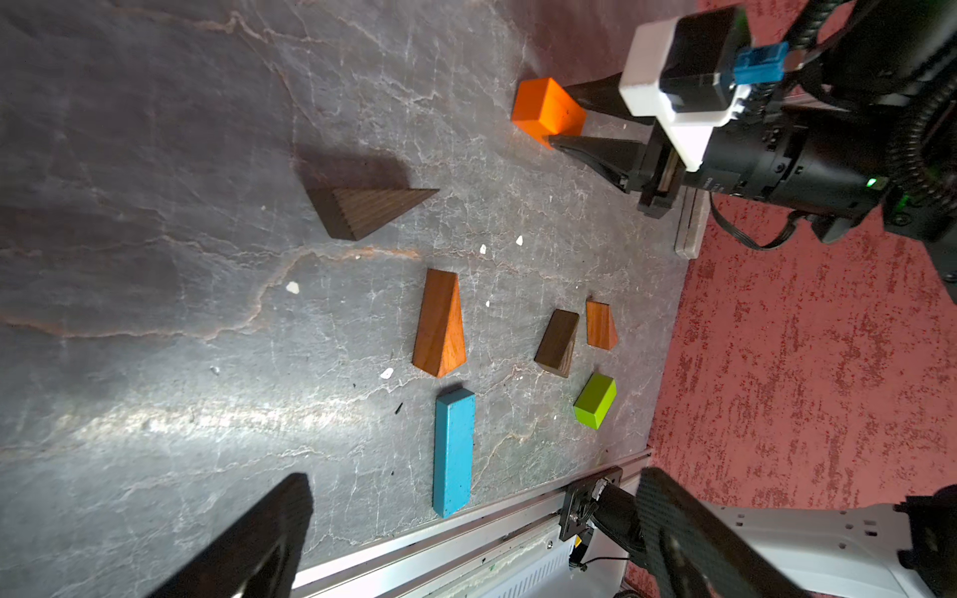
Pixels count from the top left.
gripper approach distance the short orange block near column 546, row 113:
9 in
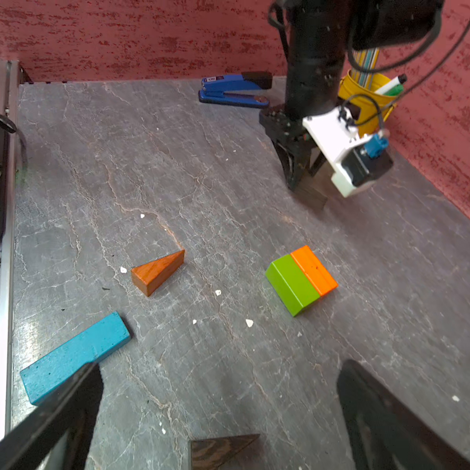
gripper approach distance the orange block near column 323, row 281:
8 in
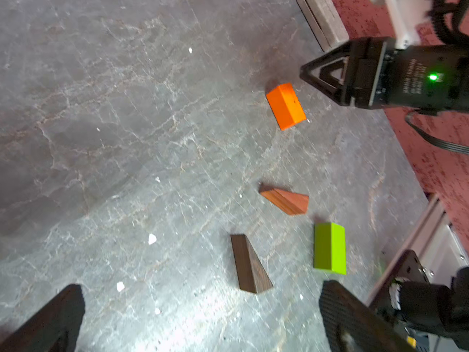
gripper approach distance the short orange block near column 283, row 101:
12 in
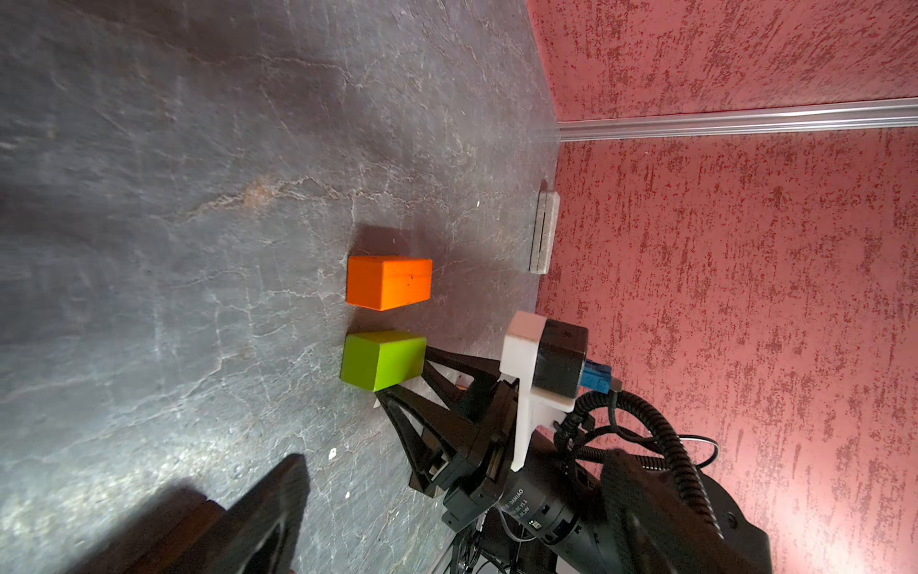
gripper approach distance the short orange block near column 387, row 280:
5 in
